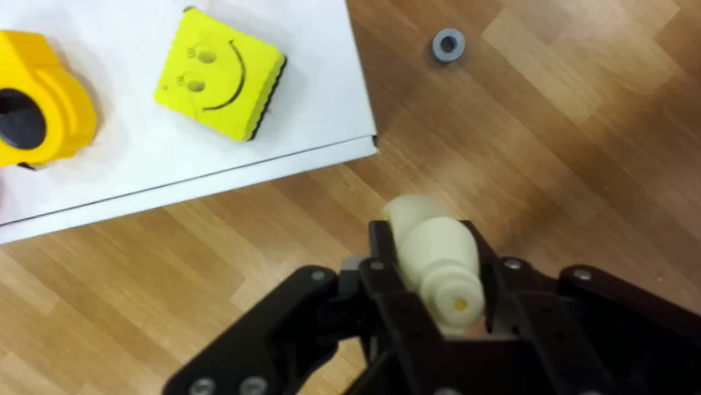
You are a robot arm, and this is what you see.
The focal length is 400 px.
Query: Which of these two is further from the camera: point column 257, row 203, point column 446, row 247? Answer in a sentence.
Result: Point column 257, row 203 is further.
Query: Guess how far point column 90, row 71 is from the lens. Answer in a sentence.
Result: The camera is 216 millimetres from point column 90, row 71.
Query: Is point column 533, row 289 nearer than 70 millimetres to the camera or not? True or false?
Result: False
Query: does the camera sit more than 590 millimetres from point column 545, row 170
True or false?
Result: False
